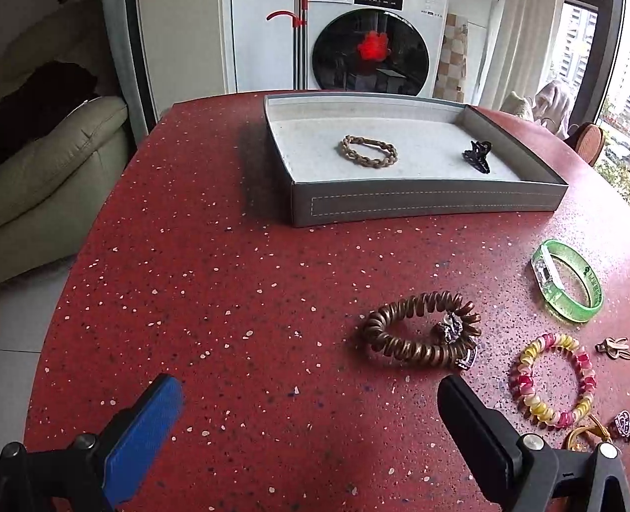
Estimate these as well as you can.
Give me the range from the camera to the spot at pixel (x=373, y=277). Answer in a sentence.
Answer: From where the picture was taken, the spot at pixel (x=373, y=277) is about 7.3 in away.
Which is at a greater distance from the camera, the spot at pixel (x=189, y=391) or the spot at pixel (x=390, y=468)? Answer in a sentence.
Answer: Of the spot at pixel (x=189, y=391) and the spot at pixel (x=390, y=468), the more distant from the viewpoint is the spot at pixel (x=189, y=391).
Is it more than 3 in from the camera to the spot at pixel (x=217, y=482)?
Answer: yep
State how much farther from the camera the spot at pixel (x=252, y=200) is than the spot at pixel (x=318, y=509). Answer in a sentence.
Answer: The spot at pixel (x=252, y=200) is more remote from the camera than the spot at pixel (x=318, y=509) by 5.6 in.
